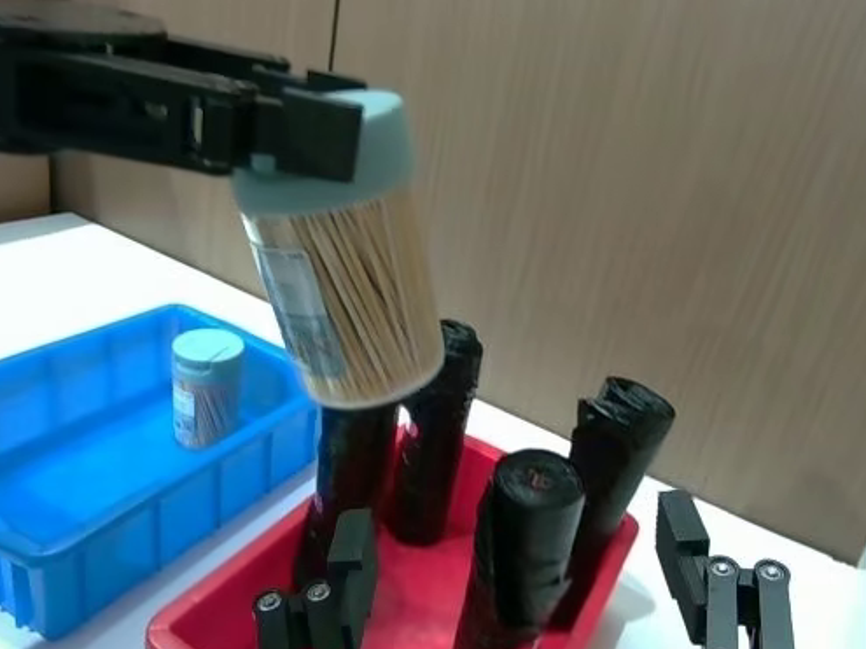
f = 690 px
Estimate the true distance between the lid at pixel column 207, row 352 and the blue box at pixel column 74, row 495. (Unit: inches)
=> 4.9
